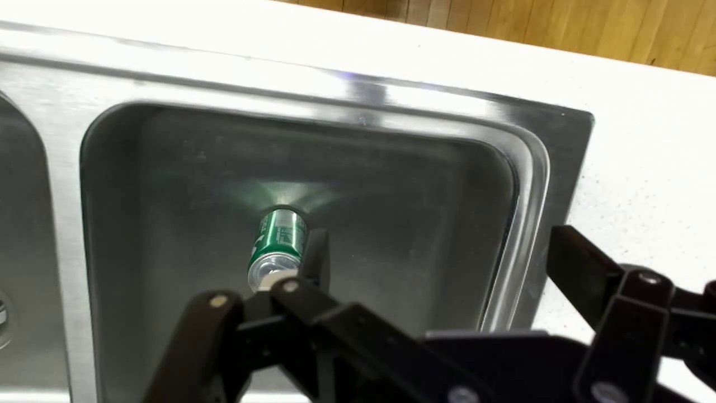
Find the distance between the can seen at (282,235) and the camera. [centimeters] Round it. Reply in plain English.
The depth is 43 centimeters.

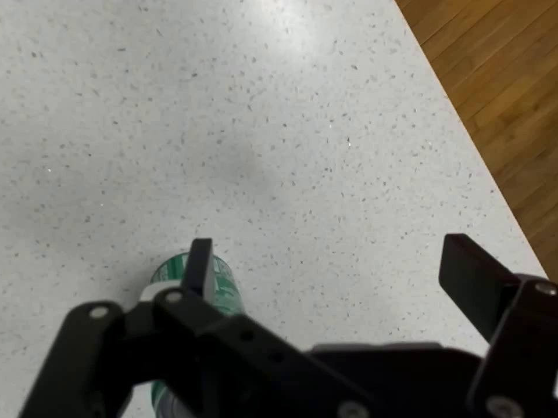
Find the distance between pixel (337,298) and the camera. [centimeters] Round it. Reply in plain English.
The depth is 33 centimeters.

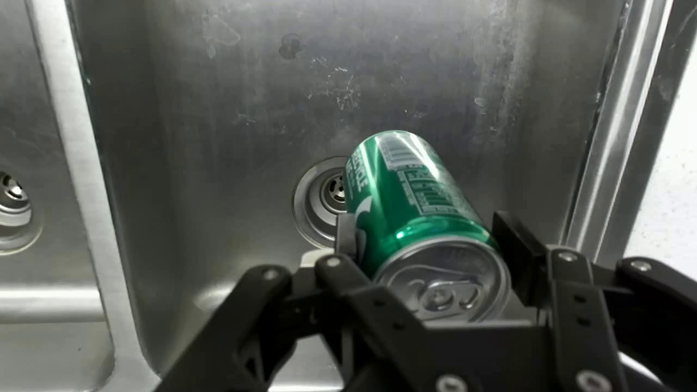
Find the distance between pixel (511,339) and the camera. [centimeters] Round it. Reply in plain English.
The depth is 9 centimeters.

